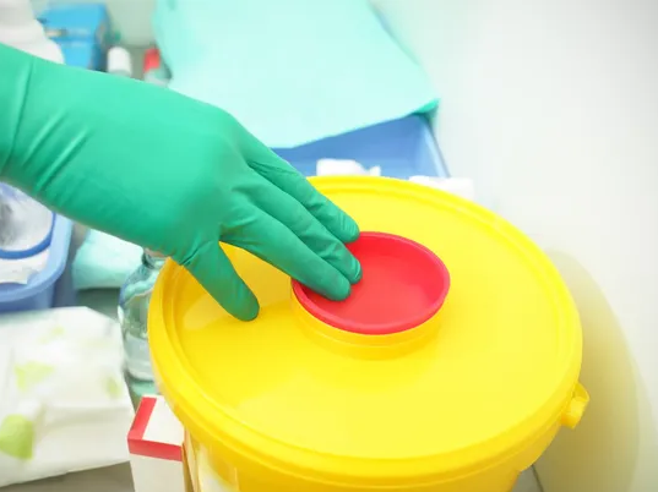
Operator: Measure the straight-line distance from the white box at (157,454) to the red circular cap at (385,288). Report lengths in centimeters.
Robot: 15.3
Operator: What's the depth of the red circular cap in this frame in centimeters?
Robot: 52.8
Operator: Find the depth of the white box. Report lengths in centimeters.
Robot: 54.8
Operator: Find out if pixel (18,446) is farther than 30cm from the camera
Robot: yes
Operator: Give me the range from the camera to pixel (408,364). Report lengths in centimeters.
Robot: 48.2
Operator: For this image, determine the depth of pixel (120,115). Report lengths in centimeters.
Robot: 46.6
Operator: Estimate how far from the lens pixel (38,78) is. Report lengths in centimeters.
Robot: 46.3
